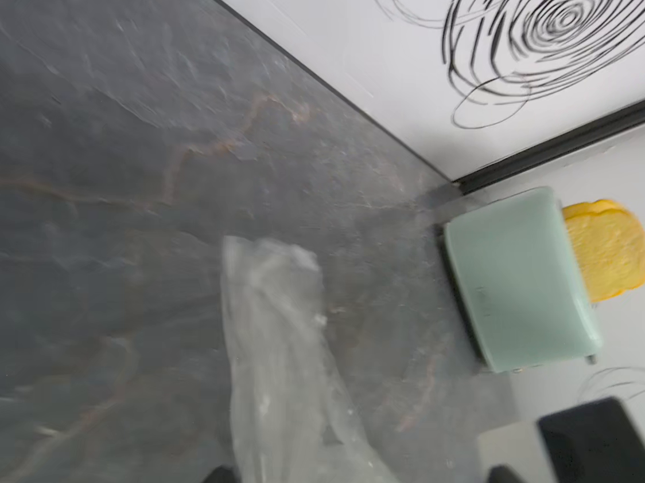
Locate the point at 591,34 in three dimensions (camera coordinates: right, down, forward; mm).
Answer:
(334, -240, 453)

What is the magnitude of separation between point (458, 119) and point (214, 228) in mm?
454

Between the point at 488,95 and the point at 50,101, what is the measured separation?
509 mm

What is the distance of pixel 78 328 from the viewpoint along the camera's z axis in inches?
6.57

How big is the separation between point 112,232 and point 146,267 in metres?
0.021

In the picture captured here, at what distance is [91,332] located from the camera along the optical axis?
0.170 metres

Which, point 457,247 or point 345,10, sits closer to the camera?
point 345,10

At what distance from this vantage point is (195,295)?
21.3 cm

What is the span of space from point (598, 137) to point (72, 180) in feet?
2.439

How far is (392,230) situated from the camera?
17.38 inches

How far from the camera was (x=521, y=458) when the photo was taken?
4.03 inches

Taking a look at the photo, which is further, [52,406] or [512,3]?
[512,3]

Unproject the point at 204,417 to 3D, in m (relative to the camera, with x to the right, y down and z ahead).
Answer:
(-0.058, 0.083, 0.198)

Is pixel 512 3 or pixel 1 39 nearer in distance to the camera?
pixel 1 39

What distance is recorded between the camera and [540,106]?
57.2 centimetres

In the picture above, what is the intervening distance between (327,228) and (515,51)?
33.4cm

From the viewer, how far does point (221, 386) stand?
0.210 m

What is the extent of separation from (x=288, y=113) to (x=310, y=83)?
0.065 meters

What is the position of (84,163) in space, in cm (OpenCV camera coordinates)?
(-10.7, -3.3, 18.9)

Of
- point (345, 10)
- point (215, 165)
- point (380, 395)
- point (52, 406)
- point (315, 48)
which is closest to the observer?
point (52, 406)

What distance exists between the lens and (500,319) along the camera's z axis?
0.507 m

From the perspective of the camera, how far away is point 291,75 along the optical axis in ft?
1.166

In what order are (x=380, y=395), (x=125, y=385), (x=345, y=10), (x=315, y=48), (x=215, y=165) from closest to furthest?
(x=125, y=385), (x=215, y=165), (x=380, y=395), (x=345, y=10), (x=315, y=48)
